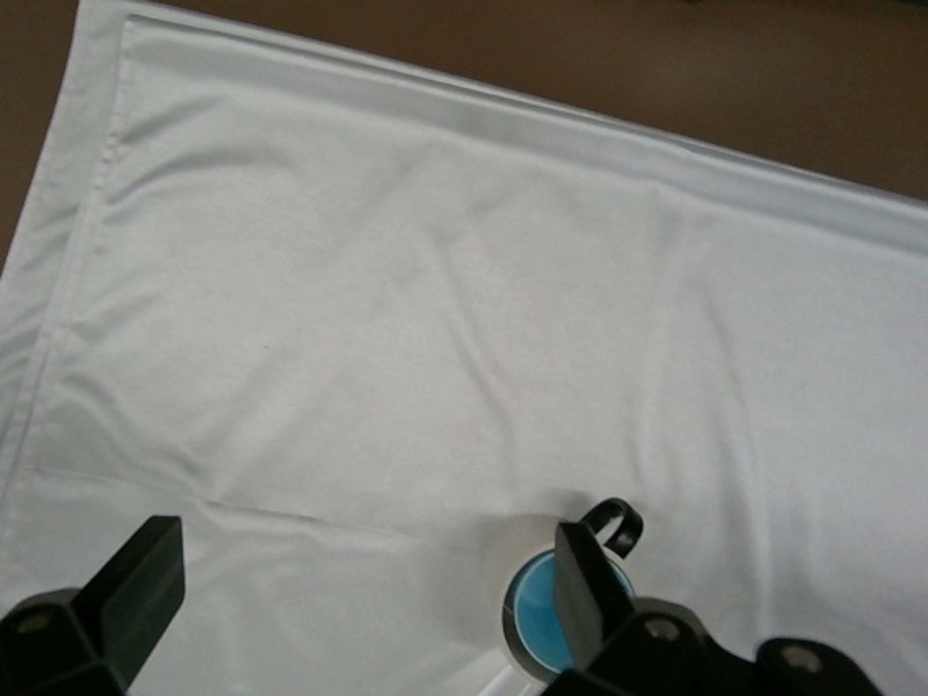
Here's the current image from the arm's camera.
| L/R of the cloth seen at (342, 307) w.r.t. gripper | left |
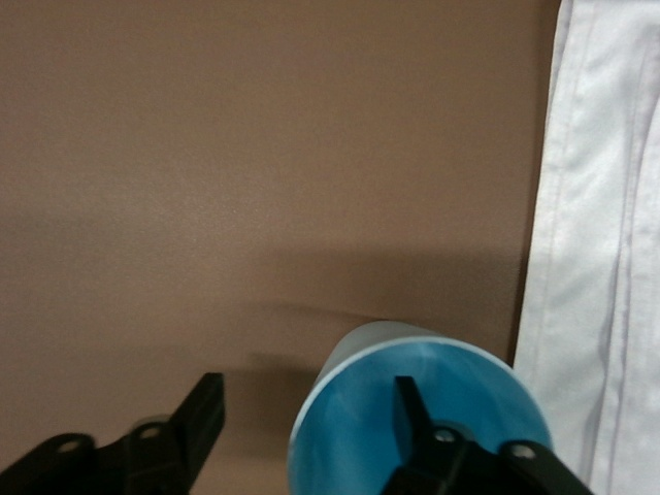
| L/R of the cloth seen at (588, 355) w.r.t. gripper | right |
